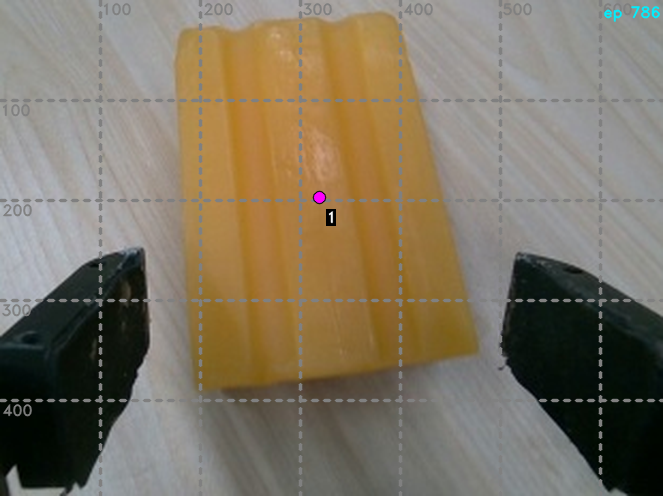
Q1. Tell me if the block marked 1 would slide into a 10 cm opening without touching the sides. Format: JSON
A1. {"answer": true}

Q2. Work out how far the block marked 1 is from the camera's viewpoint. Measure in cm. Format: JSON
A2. {"answer_cm": 12.7}

